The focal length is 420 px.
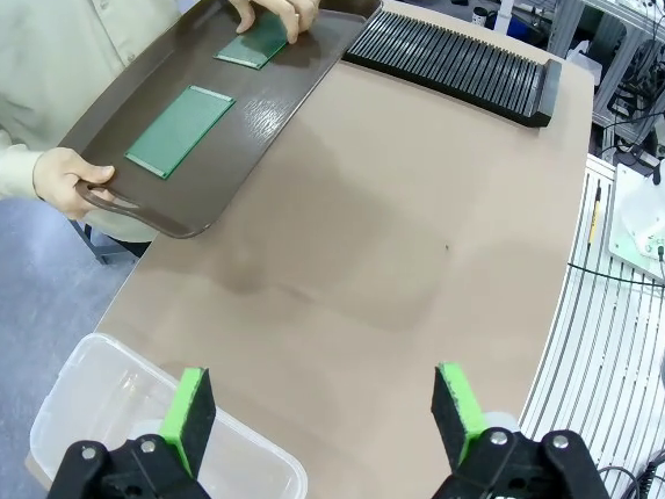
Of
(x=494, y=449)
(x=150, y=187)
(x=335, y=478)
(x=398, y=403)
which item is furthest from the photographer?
(x=398, y=403)

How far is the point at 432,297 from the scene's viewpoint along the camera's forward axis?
0.560 metres

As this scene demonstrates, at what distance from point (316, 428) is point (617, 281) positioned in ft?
2.082

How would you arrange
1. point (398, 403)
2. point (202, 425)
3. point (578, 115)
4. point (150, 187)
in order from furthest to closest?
point (578, 115)
point (398, 403)
point (150, 187)
point (202, 425)

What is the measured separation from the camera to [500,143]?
66.9 cm

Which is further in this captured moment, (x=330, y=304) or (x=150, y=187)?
(x=330, y=304)

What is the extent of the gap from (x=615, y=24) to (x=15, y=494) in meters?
3.301

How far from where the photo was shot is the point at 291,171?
0.655m

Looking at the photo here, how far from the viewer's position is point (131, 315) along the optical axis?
1.838ft

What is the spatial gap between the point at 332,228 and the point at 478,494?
0.540 m

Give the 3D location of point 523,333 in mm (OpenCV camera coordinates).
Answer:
(265, 116, 533)

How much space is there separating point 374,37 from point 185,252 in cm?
55.5

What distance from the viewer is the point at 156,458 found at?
8.5 centimetres

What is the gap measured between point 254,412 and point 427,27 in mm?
791

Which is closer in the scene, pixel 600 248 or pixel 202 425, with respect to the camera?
pixel 202 425

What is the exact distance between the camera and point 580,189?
62.8 cm

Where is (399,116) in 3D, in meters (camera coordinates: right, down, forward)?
(0.117, -0.229, 0.697)

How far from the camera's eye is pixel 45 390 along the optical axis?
4.344 ft

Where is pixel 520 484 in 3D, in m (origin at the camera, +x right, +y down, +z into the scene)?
(0.048, 0.060, 0.088)

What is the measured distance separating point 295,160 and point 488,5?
217.5 cm

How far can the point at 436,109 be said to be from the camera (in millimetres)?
703

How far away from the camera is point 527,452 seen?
0.091 m

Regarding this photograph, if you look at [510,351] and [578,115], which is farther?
[578,115]
